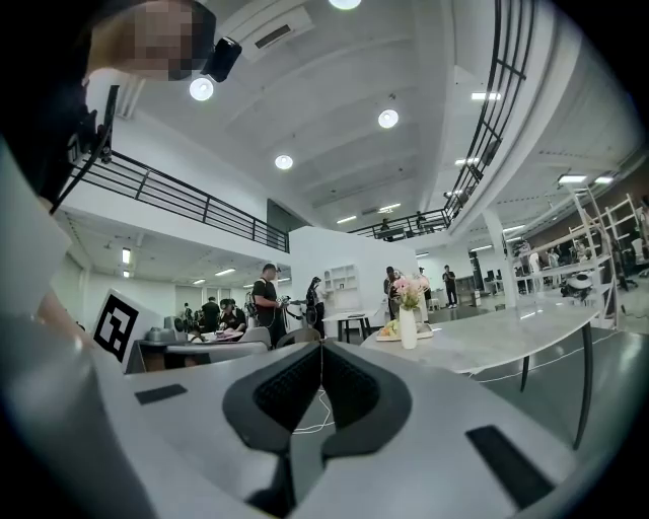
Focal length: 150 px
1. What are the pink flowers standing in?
The pink flowers are in a white vase.
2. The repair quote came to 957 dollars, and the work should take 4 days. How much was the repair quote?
The repair quote was 957 dollars.
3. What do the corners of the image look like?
The corners are dark, as in a picture taken through a very wide, round lens.
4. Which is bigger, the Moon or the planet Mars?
Mars is bigger than the Moon.
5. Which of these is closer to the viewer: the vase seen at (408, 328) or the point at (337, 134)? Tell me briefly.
The vase seen at (408, 328) is closest.
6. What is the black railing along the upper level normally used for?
Keeping people from falling
